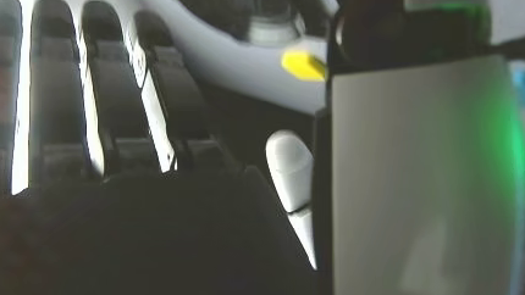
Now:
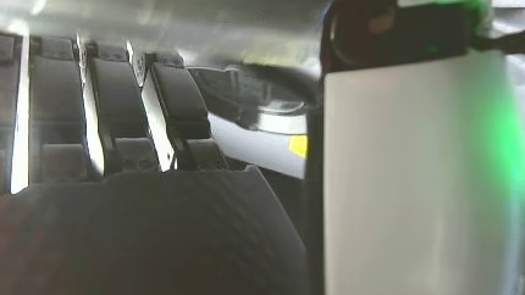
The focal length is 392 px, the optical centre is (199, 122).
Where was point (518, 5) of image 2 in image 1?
out of view
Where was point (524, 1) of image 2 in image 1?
out of view
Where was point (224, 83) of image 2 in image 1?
out of view
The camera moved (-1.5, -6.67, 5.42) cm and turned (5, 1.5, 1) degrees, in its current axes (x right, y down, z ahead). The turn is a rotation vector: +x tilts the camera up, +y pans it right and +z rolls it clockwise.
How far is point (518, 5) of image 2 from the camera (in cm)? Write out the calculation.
Same point in image 1: out of view, so can't triangulate
Depth by eye ≈ 17.3 cm
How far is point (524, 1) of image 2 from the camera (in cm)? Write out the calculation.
Same point in image 1: out of view, so can't triangulate
Depth by eye ≈ 17.1 cm
